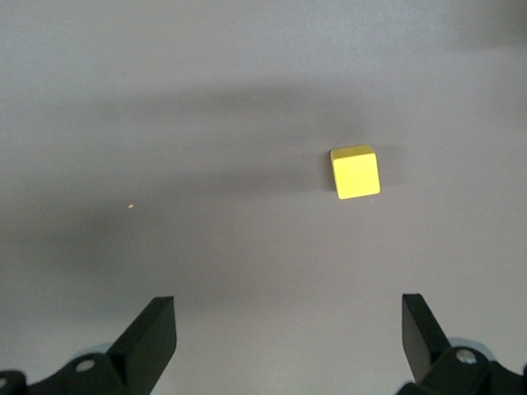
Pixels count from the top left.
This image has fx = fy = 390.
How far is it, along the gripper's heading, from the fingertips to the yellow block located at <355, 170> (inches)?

About 11.1 in, forward only.

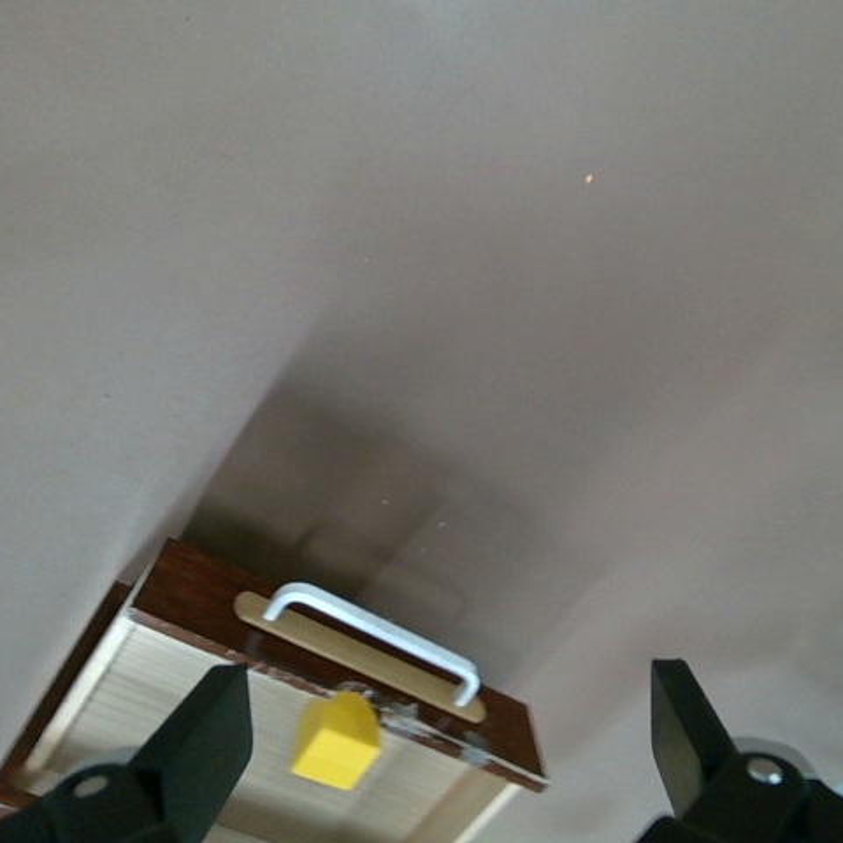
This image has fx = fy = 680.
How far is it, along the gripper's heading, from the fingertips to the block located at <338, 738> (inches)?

About 11.6 in, forward only.

